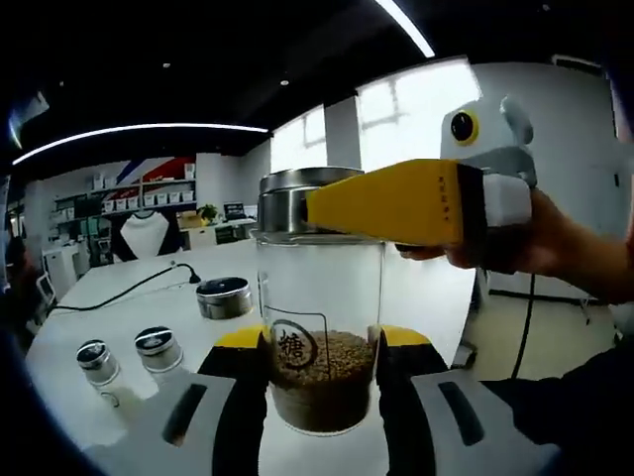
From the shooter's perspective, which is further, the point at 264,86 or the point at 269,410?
the point at 264,86

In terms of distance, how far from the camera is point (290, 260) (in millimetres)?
80

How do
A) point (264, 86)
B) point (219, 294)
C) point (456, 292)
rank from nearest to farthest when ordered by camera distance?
point (219, 294) < point (456, 292) < point (264, 86)

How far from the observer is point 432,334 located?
0.252 meters

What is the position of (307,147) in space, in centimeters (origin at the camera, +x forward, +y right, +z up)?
(337.3, -27.4, 153.3)

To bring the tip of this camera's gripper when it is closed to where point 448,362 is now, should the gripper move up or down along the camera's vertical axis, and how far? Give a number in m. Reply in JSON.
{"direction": "down", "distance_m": 0.104}

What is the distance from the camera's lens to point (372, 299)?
8.8cm

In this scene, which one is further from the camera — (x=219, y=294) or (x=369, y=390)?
(x=219, y=294)

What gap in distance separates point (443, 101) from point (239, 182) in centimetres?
483.0

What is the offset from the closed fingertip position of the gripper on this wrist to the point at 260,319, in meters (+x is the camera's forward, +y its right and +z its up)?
(0.207, -0.108, -0.095)

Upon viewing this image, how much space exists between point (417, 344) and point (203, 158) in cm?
552.0

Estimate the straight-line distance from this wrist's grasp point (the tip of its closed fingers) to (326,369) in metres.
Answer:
0.046

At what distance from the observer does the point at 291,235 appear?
3.03 inches

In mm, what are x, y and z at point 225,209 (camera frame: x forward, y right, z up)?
(3048, -1563, 419)

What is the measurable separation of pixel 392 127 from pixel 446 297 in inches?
97.14

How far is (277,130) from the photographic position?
3.895 metres

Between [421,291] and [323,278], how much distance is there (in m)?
0.406

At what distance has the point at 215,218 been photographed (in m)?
2.957

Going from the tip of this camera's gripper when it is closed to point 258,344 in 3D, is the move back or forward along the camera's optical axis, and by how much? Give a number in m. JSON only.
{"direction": "back", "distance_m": 0.033}

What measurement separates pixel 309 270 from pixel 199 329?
0.321m

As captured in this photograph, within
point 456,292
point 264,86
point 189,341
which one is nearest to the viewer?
point 189,341

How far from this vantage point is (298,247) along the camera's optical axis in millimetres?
78

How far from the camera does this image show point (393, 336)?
0.315 ft

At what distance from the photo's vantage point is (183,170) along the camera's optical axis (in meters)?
3.991

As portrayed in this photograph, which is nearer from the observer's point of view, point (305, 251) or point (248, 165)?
point (305, 251)

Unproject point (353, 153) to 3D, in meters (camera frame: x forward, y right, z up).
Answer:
(2.660, 0.404, 1.124)

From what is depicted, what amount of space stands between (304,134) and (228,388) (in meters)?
3.823
